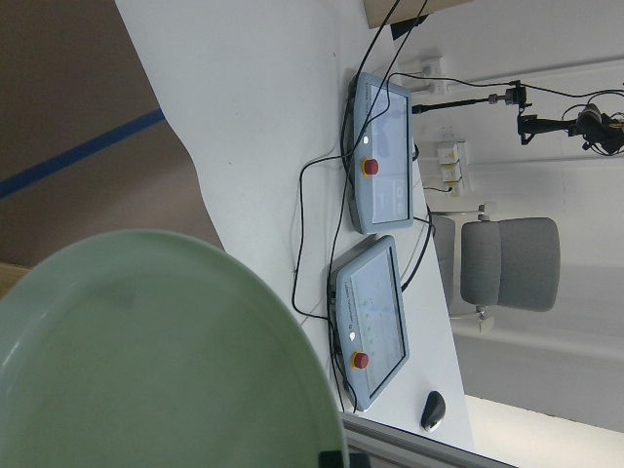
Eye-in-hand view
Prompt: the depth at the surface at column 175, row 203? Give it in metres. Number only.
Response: 0.423

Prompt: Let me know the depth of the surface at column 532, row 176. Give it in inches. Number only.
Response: 86.6

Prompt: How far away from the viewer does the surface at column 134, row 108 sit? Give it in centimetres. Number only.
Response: 38.4

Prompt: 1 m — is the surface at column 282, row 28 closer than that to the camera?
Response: yes

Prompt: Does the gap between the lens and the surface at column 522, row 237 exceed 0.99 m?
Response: yes

